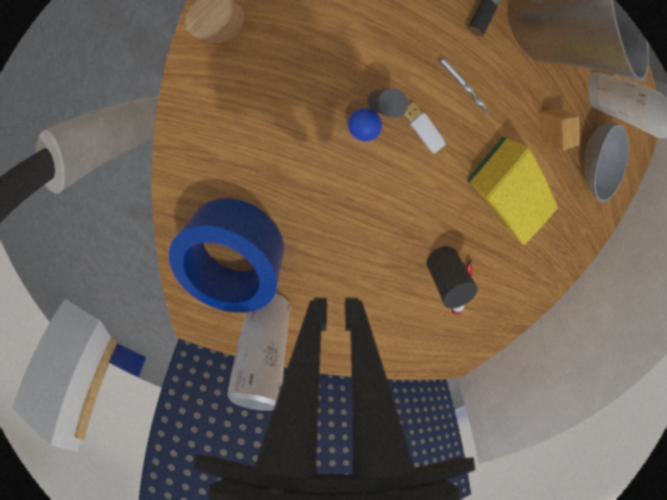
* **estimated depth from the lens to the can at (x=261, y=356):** 8.0 in.
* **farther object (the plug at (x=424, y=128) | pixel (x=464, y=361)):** Pixel (x=464, y=361).
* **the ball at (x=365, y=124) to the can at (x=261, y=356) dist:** 8.6 in.
